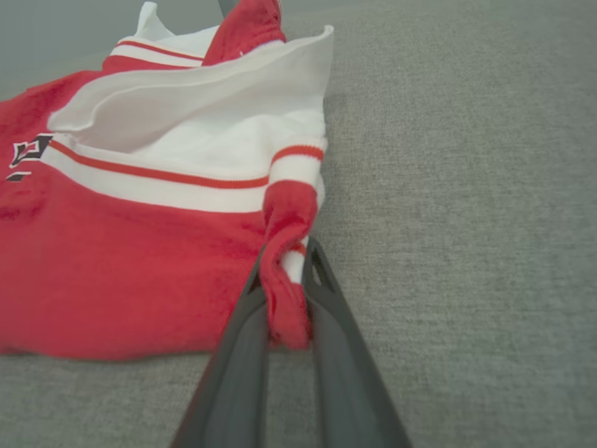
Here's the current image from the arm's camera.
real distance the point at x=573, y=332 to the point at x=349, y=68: 172 mm.
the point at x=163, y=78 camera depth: 132 mm.
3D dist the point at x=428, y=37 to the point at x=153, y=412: 255 mm.
